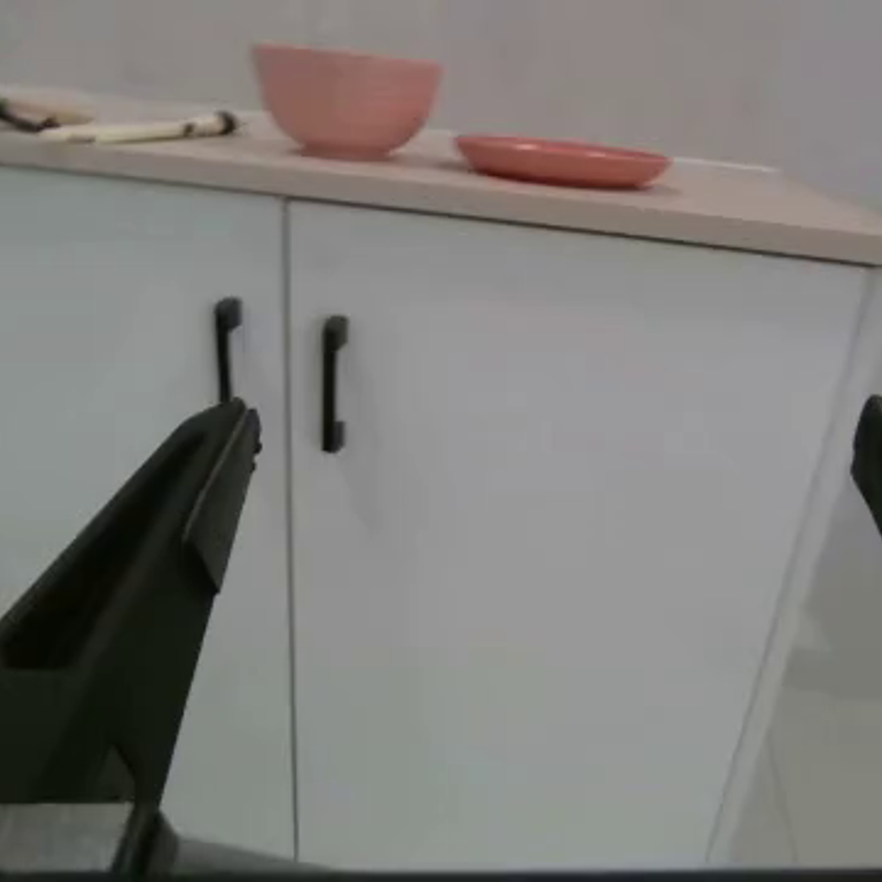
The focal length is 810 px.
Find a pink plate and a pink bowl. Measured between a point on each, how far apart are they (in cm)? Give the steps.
Pink plate: at (569, 162), depth ≈ 55.8 cm
Pink bowl: at (346, 99), depth ≈ 57.3 cm
Offset in the image plane ≈ 16.6 cm
Depth offset = 57.3 - 55.8 = 1.5 cm
Straight-line distance = sqrt(offset in the image plane^2 + depth offset^2) = sqrt(16.6^2 + 1.5^2) = 16.7 cm
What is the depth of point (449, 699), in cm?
68.8
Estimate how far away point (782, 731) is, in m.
1.176
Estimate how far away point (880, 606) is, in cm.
121.9
